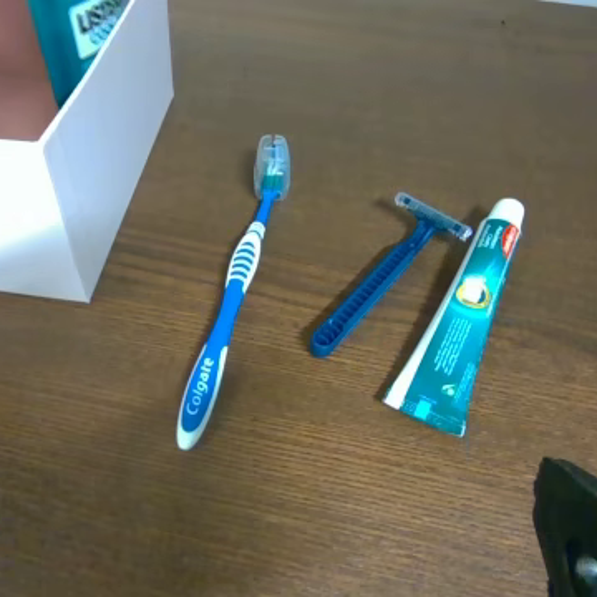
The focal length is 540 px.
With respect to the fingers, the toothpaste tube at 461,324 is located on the right.
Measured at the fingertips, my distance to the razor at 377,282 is 19 centimeters.
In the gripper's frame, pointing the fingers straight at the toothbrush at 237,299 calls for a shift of 1 centimeter left and 4 centimeters down.
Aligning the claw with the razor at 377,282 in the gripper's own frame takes 6 centimeters right and 4 centimeters down.
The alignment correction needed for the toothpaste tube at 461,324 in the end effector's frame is 10 centimeters right and 4 centimeters down.
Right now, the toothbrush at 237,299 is 17 centimeters from the gripper tips.
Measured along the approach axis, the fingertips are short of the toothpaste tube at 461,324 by 15 centimeters.
